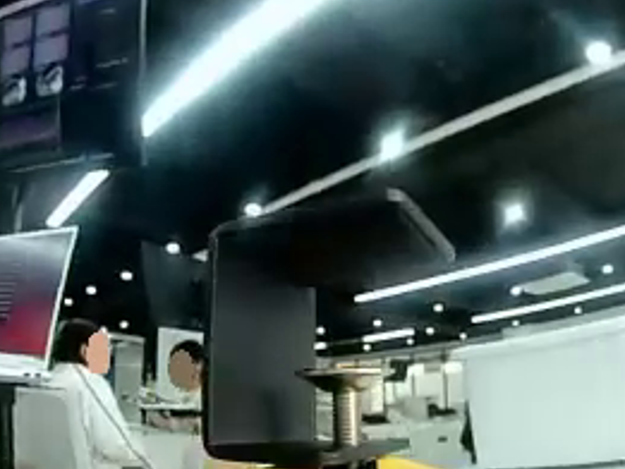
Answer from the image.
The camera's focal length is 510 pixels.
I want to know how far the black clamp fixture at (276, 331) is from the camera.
12.5cm
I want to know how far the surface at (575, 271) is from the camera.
517.1cm
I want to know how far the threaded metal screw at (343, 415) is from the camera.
10.9cm
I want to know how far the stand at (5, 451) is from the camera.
73.9cm
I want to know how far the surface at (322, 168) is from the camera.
428.3cm
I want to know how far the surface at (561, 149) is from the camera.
370.5cm
